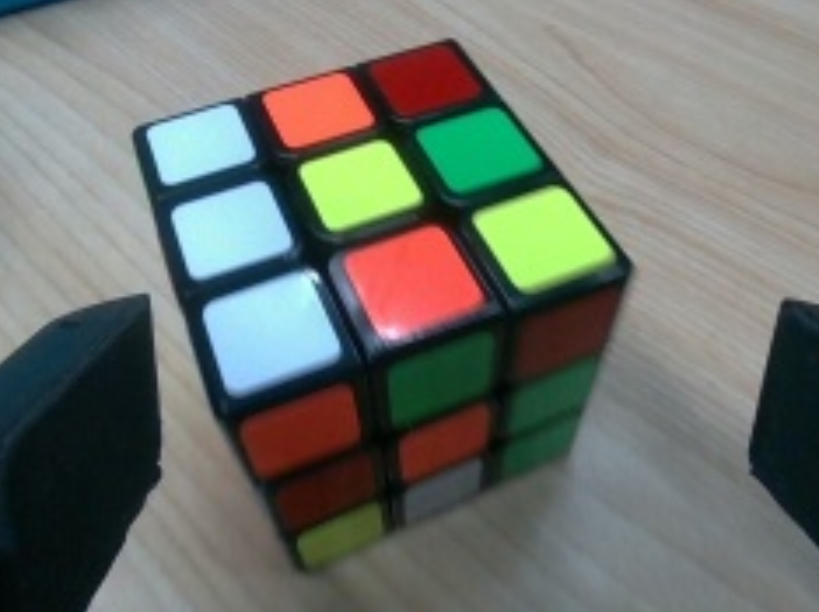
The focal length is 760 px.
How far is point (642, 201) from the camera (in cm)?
17.9
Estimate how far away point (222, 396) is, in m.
0.087
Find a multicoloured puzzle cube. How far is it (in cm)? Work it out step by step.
Pixel: (400, 264)
Opposite edges: (199, 360), (573, 193)
Span in pixels = √((573 − 199)² + (360 − 193)²) = 410 px
True span ≈ 5.4 cm
Depth = focal length × true span ÷ span in pixels = 760 × 5.4 ÷ 410 = 10.0 cm
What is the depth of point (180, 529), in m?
0.137
